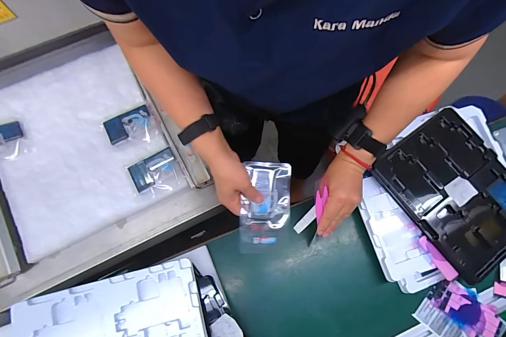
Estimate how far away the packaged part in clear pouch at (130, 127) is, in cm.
58.4
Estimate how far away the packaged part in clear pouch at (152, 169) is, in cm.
56.3
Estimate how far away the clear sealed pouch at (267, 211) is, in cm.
51.4
